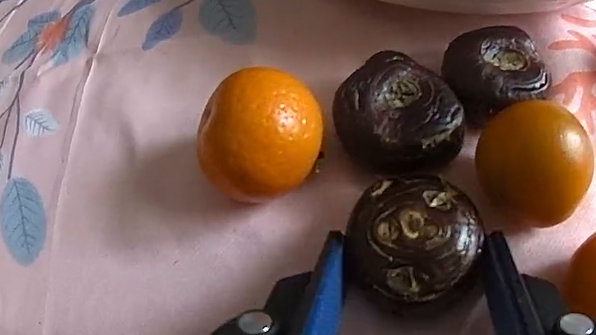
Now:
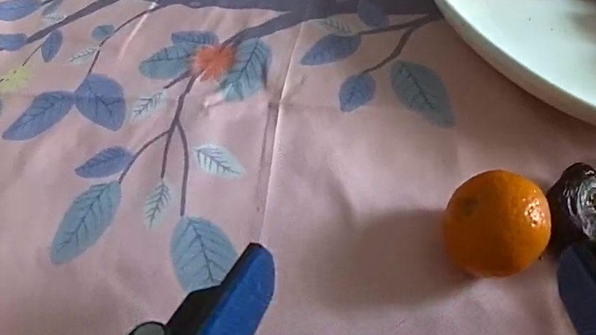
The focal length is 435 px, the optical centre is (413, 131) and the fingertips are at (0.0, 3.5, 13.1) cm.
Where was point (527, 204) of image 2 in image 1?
[264, 100]
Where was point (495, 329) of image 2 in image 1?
[273, 262]
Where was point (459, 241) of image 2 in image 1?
[205, 158]
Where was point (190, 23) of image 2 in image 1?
[43, 7]
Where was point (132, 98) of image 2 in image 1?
out of view
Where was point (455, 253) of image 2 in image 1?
[205, 172]
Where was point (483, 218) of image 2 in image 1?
[212, 122]
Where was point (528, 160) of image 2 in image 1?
[340, 62]
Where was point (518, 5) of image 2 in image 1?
out of view
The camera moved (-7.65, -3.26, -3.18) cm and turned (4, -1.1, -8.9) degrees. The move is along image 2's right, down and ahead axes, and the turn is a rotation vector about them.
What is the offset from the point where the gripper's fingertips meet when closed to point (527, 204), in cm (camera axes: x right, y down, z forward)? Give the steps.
Same point in image 1: (264, 100)
Lens distortion: small
With the camera's turn undone = (264, 100) rotated by (-4, 1.1, 8.9) degrees = (278, 109)
Shift in x = 278 - 527 = -249 px
Pixels from centre = 278 - 413 = -135 px
Depth = (focal length * move right - pixels from centre * move ahead) / shift = (435 * (-7.65) - (-135) * (-3.18)) / (-249) = (-3327.75 - 429.3) / (-249) = -3757.05 / (-249) = 15.1 cm
Right of the camera: about 4.1 cm
Down from the camera: about 2.6 cm
Offset = (right, down, depth) - fingertips = (4.1, 2.6, 15.1) - (0.0, 3.5, 13.1) = (4.1, -0.9, 2.0) cm
Would closing now pinch that exact spot? no
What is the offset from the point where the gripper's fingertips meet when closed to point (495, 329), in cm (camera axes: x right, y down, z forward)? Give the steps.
Same point in image 1: (273, 262)
Lens distortion: large, but it has little effect on this depth
With the camera's turn undone = (273, 262) rotated by (-4, 1.1, 8.9) degrees = (258, 272)
Shift in x = 258 - 495 = -237 px
Pixels from centre = 258 - 413 = -155 px
Depth = (focal length * move right - pixels from centre * move ahead) / shift = (435 * (-7.65) - (-155) * (-3.18)) / (-237) = (-3327.75 - 492.9) / (-237) = -3820.65 / (-237) = 16.1 cm
Right of the camera: about 3.3 cm
Down from the camera: about 8.0 cm
Offset = (right, down, depth) - fingertips = (3.3, 8.0, 16.1) - (0.0, 3.5, 13.1) = (3.3, 4.5, 3.0) cm
Would closing now pinch that exact spot? no
